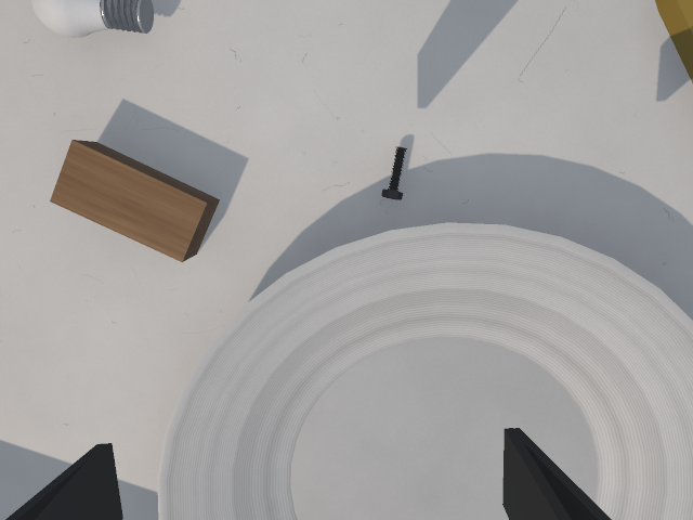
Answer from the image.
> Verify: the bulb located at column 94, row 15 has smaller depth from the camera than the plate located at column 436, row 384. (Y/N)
Y
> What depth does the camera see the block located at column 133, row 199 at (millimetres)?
168
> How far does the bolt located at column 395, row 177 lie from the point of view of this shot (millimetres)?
176
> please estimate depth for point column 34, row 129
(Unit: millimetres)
180
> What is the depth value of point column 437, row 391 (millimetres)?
190
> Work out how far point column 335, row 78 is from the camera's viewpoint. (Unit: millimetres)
174
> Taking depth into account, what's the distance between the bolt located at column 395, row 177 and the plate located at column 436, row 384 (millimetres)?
77
